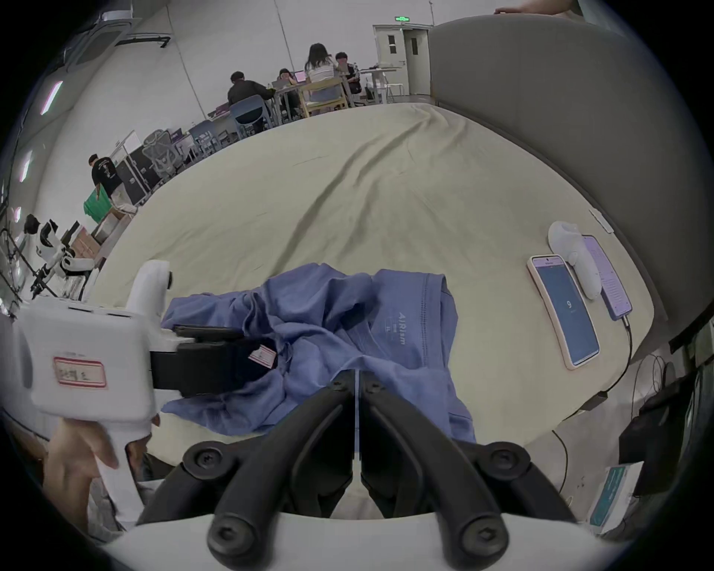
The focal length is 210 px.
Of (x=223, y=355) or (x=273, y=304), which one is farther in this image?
(x=273, y=304)

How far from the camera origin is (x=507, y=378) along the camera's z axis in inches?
6.43

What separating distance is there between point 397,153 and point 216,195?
1.711 ft

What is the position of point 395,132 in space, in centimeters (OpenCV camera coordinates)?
(12.0, -47.6, 54.1)

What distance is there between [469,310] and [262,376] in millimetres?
223

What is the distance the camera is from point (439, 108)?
2.545 feet

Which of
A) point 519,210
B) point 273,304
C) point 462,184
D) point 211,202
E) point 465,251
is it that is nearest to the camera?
point 273,304

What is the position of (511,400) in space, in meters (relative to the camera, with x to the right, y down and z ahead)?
(0.150, 0.112, 0.150)

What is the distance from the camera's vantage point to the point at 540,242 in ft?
0.801

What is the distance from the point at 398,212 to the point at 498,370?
25.7cm

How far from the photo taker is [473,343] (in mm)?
190

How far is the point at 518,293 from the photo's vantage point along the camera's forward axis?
0.209 metres

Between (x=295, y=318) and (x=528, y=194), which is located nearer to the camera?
(x=295, y=318)

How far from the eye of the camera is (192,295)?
25.8 cm

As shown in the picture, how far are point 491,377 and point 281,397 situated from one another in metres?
0.196

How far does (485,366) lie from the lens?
6.90 inches

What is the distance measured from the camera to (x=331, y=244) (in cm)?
29.5

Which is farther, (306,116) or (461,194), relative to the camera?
(306,116)

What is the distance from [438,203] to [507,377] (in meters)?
0.275

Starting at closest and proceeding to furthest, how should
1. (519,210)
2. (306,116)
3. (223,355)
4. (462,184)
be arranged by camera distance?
(223,355) < (519,210) < (462,184) < (306,116)

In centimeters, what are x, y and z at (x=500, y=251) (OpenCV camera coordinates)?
(19.8, -4.8, 24.7)

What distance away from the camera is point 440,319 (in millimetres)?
183

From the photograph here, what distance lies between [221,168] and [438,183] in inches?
33.85
